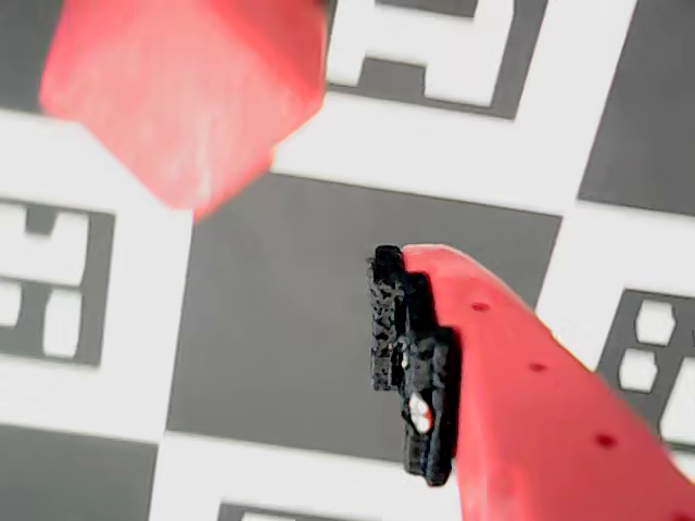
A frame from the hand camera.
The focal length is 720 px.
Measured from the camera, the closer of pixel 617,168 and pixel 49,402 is pixel 617,168.
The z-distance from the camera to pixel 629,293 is 6.5 inches.
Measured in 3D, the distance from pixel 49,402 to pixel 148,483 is 1.4 inches.
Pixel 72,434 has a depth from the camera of 7.2 inches.
